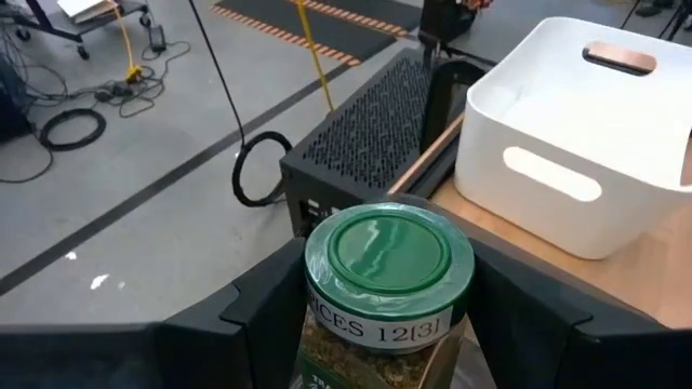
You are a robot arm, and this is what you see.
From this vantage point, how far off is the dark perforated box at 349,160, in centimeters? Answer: 70
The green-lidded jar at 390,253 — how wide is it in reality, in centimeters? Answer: 4
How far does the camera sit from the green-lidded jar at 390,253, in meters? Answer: 0.09
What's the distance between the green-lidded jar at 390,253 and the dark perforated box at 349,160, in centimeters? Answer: 62
